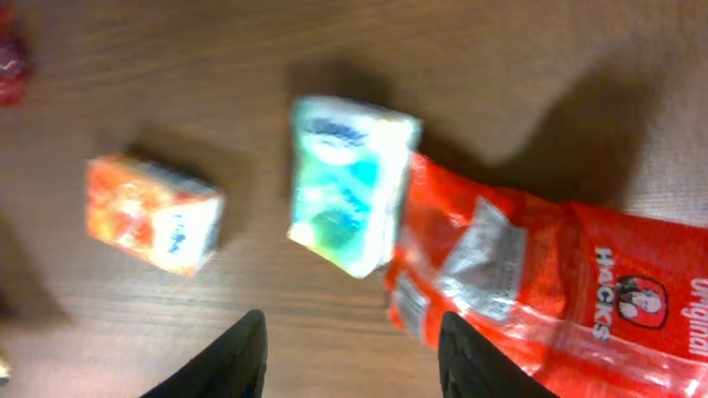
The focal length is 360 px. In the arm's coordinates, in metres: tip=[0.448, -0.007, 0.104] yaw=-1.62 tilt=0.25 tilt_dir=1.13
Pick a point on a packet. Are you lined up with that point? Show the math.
Packet: pixel (335, 206)
Where the gripper would land: (398, 195)
Offset right in the picture ~ -0.024 m
Offset up in the picture ~ 0.006 m, after correcting for the viewing angle (in raw pixels, the point is below the landing spot)
Picture right, in the arm's axes = (cos(yaw), sin(yaw)) = (cos(-1.62), sin(-1.62)) = (-0.049, -0.999)
Picture up, in the arm's axes = (-sin(yaw), cos(yaw)) = (0.999, -0.049)
Move = offset right * picture right + offset up * picture up = -0.024 * (-0.049, -0.999) + 0.006 * (0.999, -0.049) = (0.007, 0.024) m
Goal = tip + move = (0.448, -0.007) + (0.007, 0.024) = (0.455, 0.017) m
Distance to move = sqrt(0.007**2 + 0.024**2) = 0.025 m
Lined up (within 0.02 m)? 0.025 >= 0.02, so no
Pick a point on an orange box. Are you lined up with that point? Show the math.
Orange box: pixel (153, 209)
Where the gripper would land: (398, 195)
Offset right in the picture ~ -0.137 m
Offset up in the picture ~ -0.010 m
Picture right, in the arm's axes = (cos(yaw), sin(yaw)) = (cos(-1.62), sin(-1.62)) = (-0.049, -0.999)
Picture up, in the arm's axes = (-sin(yaw), cos(yaw)) = (0.999, -0.049)
Move = offset right * picture right + offset up * picture up = -0.137 * (-0.049, -0.999) + (-0.010) * (0.999, -0.049) = (-0.003, 0.137) m
Goal = tip + move = (0.448, -0.007) + (-0.003, 0.137) = (0.445, 0.130) m
Distance to move = sqrt((-0.003)**2 + 0.137**2) = 0.137 m
Lined up (within 0.02 m)? 0.137 >= 0.02, so no
